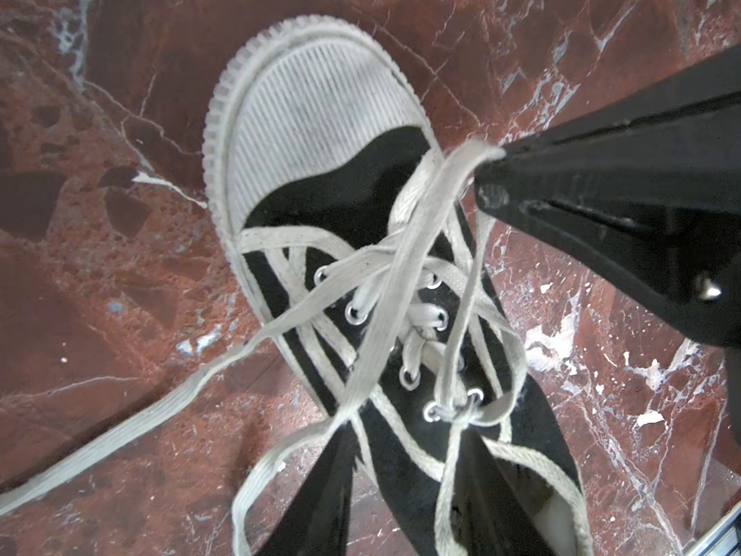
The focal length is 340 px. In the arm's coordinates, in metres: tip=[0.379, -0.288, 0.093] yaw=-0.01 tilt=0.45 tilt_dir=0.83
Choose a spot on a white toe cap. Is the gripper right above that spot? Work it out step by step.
White toe cap: pixel (311, 113)
Where the gripper would land: (378, 397)
Offset right in the picture ≈ -0.019 m
Offset up in the picture ≈ 0.093 m
Picture right, in the arm's axes = (cos(yaw), sin(yaw)) = (cos(-0.01), sin(-0.01)) = (1.000, -0.010)
Picture up, in the arm's axes = (-sin(yaw), cos(yaw)) = (0.010, 1.000)
Move = offset right · picture right + offset up · picture up = -0.019 · (1.000, -0.010) + 0.093 · (0.010, 1.000) = (-0.018, 0.093) m
Goal = tip + move = (0.379, -0.288) + (-0.018, 0.093) = (0.361, -0.195) m
Distance to move = √((-0.018)² + 0.093²) = 0.095 m
Lined up (within 0.02 m)? 0.095 ≥ 0.02, so no
